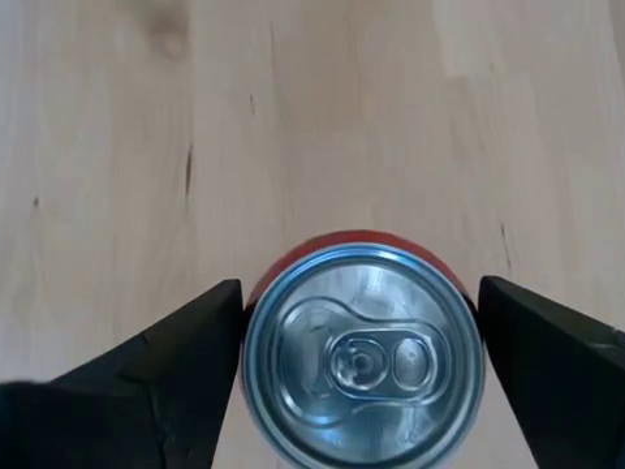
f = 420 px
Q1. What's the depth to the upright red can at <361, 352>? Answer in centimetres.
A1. 9 centimetres

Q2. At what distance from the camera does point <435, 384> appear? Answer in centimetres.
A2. 9 centimetres

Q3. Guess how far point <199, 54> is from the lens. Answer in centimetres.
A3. 24 centimetres

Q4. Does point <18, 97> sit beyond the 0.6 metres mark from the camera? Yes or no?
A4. no

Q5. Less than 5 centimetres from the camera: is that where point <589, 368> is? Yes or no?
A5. no

